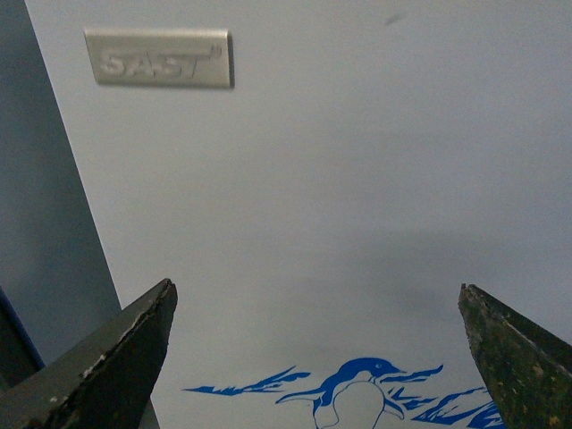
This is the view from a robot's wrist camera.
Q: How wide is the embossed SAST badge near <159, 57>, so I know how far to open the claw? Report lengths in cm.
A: 2.8 cm
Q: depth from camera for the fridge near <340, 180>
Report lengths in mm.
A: 210 mm
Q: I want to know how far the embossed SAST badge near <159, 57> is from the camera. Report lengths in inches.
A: 7.4 in
